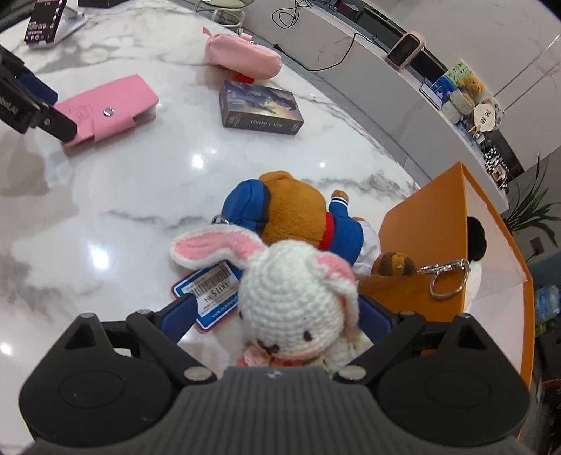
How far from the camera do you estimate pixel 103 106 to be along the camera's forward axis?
0.600 feet

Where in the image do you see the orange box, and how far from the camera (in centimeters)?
(438, 224), 18.3 centimeters

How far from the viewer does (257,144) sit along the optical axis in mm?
264

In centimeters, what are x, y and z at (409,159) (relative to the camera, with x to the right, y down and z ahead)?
(70.7, -40.9, 123.4)

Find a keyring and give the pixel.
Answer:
[445,280]

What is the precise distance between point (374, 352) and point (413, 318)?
0.091ft

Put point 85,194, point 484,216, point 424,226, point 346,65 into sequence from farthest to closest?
1. point 346,65
2. point 484,216
3. point 424,226
4. point 85,194

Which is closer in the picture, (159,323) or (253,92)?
(159,323)

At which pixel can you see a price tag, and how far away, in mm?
(214,291), 180 mm

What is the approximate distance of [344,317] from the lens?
0.110 m

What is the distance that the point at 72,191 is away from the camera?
0.546 feet

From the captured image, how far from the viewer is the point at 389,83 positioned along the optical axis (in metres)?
1.050

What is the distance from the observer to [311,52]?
114.2 cm

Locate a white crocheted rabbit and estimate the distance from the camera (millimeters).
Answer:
(298, 301), 100 millimeters

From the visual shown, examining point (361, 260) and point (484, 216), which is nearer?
point (361, 260)

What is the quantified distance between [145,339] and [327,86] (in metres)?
1.438

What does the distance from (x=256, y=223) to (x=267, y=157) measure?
12.1 centimetres

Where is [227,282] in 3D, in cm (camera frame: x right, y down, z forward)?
(-3.5, 3.4, 18.6)

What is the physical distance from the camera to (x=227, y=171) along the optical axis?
235 millimetres

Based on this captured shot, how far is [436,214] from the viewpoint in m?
0.197

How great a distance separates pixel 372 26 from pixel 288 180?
1.612 meters
